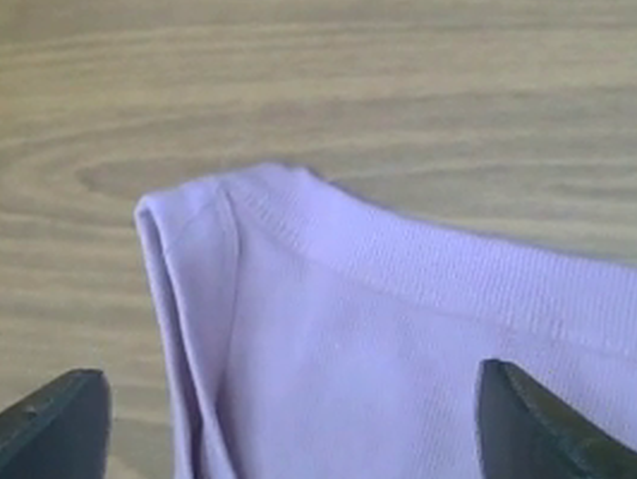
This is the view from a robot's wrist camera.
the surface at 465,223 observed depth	27.8 cm
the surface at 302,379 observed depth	29.6 cm
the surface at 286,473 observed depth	29.4 cm
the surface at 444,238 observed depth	27.8 cm
